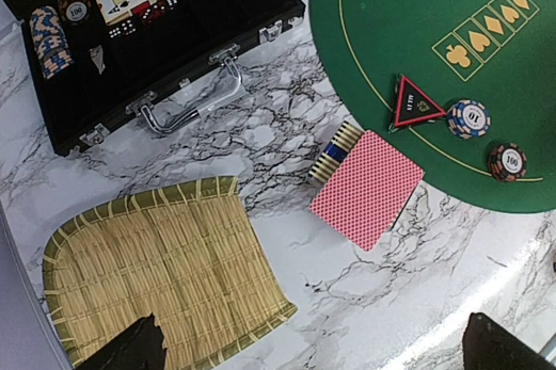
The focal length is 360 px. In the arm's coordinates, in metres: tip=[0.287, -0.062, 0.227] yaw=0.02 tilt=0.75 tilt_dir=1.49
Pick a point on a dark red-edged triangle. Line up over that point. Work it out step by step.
Dark red-edged triangle: pixel (416, 109)
Where the gripper would land: (290, 291)
Gap right in the picture ~ 0.126 m
Gap up in the picture ~ 0.173 m
Picture right, in the arm's axes = (cos(yaw), sin(yaw)) = (cos(0.02), sin(0.02)) = (1.000, 0.020)
Picture up, in the arm's axes = (-sin(yaw), cos(yaw)) = (-0.020, 1.000)
Move = gap right * picture right + gap up * picture up = 0.126 * (1.000, 0.020) + 0.173 * (-0.020, 1.000) = (0.123, 0.176) m
Goal = tip + move = (0.287, -0.062) + (0.123, 0.176) = (0.410, 0.114) m
Length of the move = sqrt(0.123**2 + 0.176**2) = 0.215 m
Lined up to begin with (within 0.02 m)? 0.215 >= 0.02, so no
